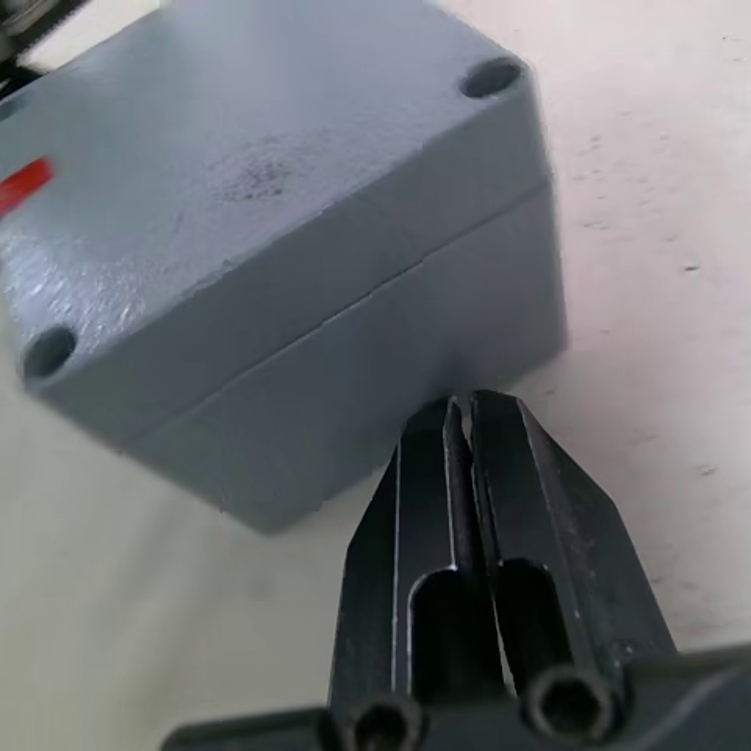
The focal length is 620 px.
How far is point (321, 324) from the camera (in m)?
0.076
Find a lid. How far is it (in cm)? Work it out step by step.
Pixel: (251, 158)
Edge pixels: (11, 304), (470, 29)
Apparent size = sqrt((470 - 11)^2 + (304 - 29)^2) = 535 px
True size ≈ 6.5 cm
Distance = focal length * true size / apparent size = 620 * 6.5 / 535 = 7.5 cm
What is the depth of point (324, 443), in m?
0.090
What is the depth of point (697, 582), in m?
0.087
